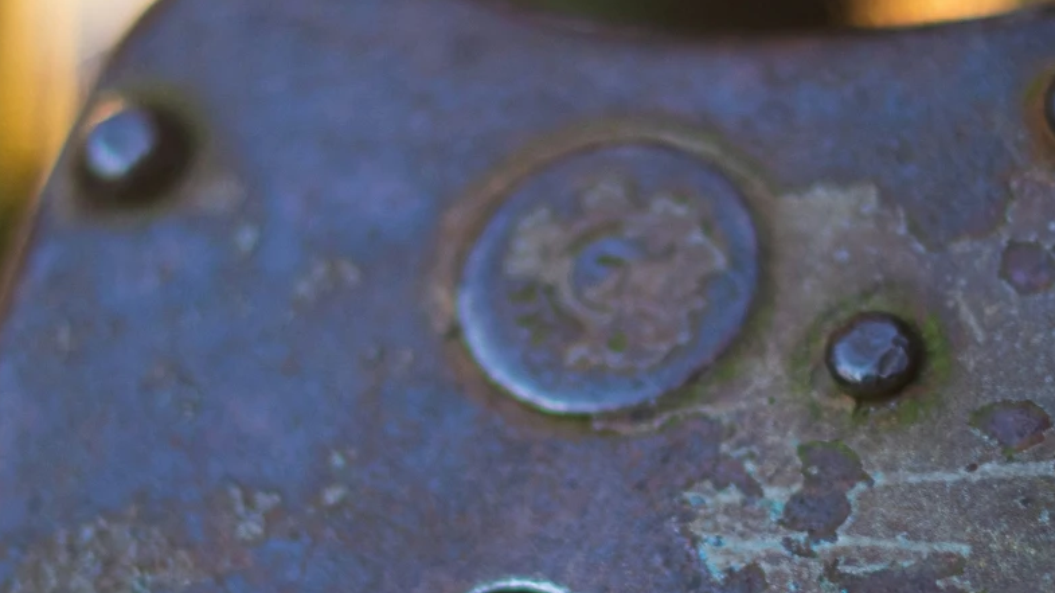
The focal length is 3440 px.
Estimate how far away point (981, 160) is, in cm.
14.8
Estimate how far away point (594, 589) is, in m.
0.144
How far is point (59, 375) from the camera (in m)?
0.155
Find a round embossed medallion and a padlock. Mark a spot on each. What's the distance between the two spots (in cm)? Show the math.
Round embossed medallion: at (610, 279), depth ≈ 15.0 cm
Padlock: at (639, 452), depth ≈ 14.7 cm
Difference across the image ≈ 0.8 cm
Depth difference = 15.0 − 14.7 = 0.3 cm
Distance = √(difference across the image² + depth difference²) = √(0.8² + 0.3²) = 0.9 cm
